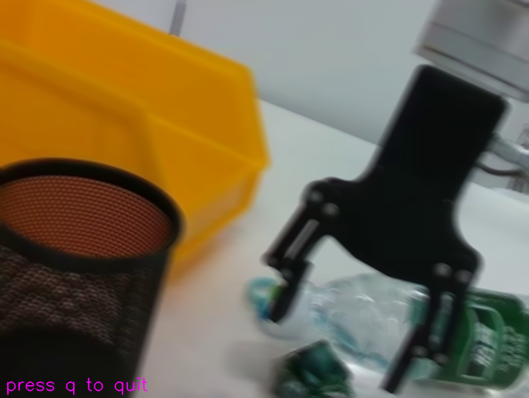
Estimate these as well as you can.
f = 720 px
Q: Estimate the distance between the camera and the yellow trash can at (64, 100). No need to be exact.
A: 405 millimetres
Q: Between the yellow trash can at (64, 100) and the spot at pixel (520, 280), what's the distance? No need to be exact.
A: 403 millimetres
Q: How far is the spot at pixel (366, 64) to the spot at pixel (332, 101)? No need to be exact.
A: 60 millimetres
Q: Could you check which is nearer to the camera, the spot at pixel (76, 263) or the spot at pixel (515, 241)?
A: The spot at pixel (76, 263)
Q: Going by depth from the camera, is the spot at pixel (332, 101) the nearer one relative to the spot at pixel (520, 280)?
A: No
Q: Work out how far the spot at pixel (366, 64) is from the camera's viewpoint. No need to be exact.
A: 825 millimetres
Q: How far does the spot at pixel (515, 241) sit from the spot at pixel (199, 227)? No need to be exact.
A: 360 millimetres
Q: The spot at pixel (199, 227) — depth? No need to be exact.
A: 450 millimetres
